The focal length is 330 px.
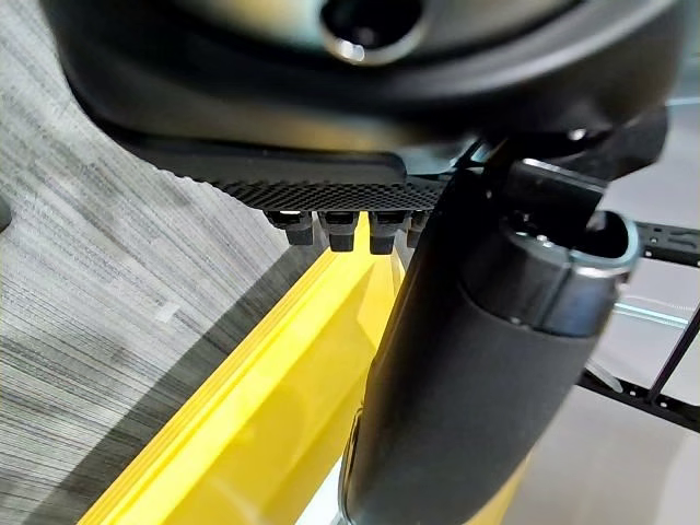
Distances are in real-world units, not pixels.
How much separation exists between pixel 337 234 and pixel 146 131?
13.9 cm

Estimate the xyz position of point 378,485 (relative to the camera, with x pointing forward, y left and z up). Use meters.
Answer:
(0.084, -0.003, -0.051)

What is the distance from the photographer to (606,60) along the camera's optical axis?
0.130ft

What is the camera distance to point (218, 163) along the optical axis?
0.206 feet

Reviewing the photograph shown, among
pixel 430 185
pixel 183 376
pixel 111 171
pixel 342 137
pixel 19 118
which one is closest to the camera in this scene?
pixel 342 137

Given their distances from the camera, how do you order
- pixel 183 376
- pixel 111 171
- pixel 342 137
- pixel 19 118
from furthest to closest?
pixel 183 376 → pixel 111 171 → pixel 19 118 → pixel 342 137

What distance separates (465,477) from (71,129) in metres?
0.67

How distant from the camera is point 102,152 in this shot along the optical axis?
51.7 cm

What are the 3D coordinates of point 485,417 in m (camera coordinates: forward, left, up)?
(0.066, -0.023, -0.027)

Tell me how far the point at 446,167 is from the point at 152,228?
0.67 m

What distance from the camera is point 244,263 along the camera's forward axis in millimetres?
747

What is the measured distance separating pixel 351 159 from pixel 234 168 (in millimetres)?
23

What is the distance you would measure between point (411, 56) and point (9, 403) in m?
0.78

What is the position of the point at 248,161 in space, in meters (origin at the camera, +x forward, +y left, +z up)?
(0.062, 0.022, 0.022)

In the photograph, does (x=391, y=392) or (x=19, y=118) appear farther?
(x=19, y=118)

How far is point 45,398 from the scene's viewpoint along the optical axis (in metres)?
0.55

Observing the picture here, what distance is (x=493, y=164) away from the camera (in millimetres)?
56

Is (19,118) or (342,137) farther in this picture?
(19,118)

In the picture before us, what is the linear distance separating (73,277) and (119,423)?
304mm

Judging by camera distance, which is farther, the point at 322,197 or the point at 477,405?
the point at 322,197

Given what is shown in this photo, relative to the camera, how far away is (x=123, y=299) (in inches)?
23.46

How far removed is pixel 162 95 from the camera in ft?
0.16

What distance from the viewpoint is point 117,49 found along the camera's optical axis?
0.146 feet
